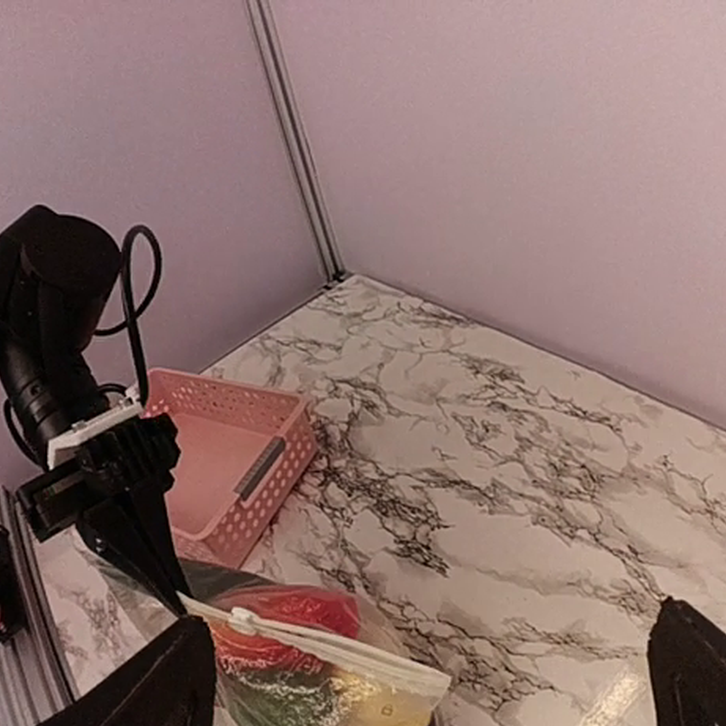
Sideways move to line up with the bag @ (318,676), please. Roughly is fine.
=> Left by 6 centimeters.
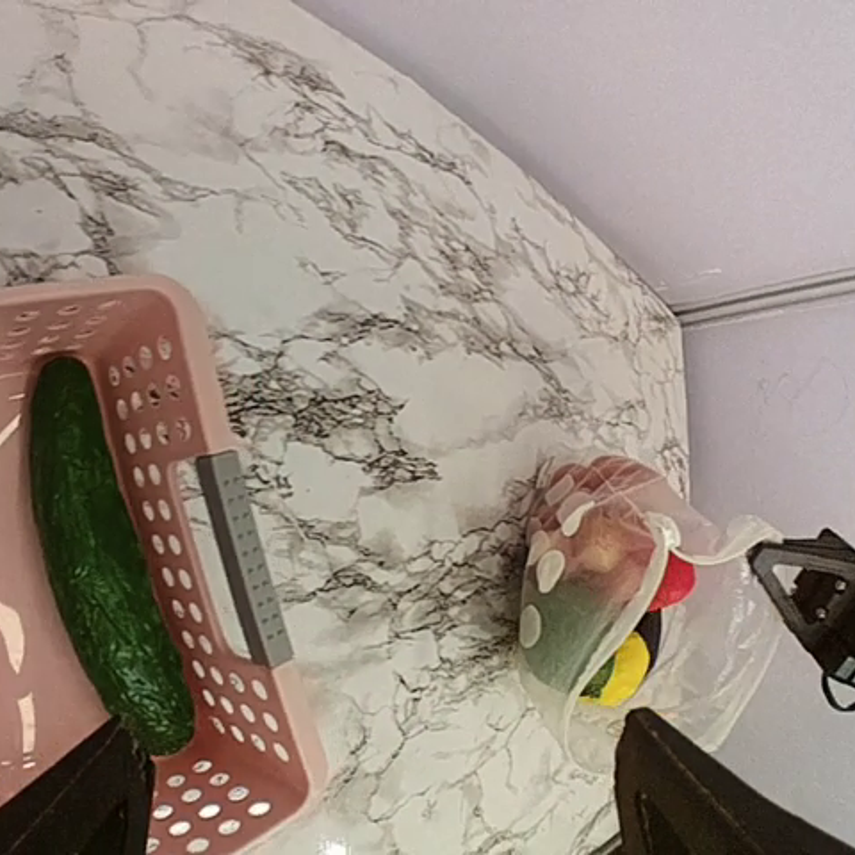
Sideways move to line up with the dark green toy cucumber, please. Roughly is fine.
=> Left by 11 centimeters.
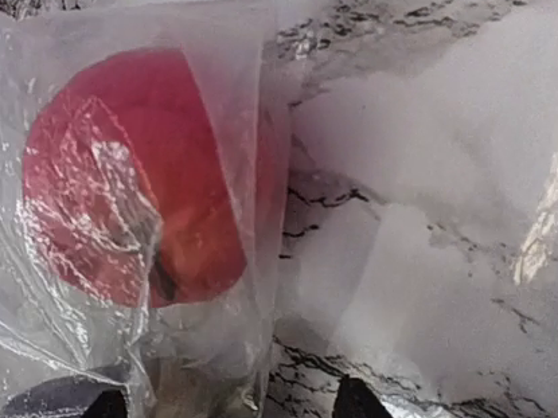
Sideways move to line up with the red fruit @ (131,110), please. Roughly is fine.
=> Left by 2 centimeters.
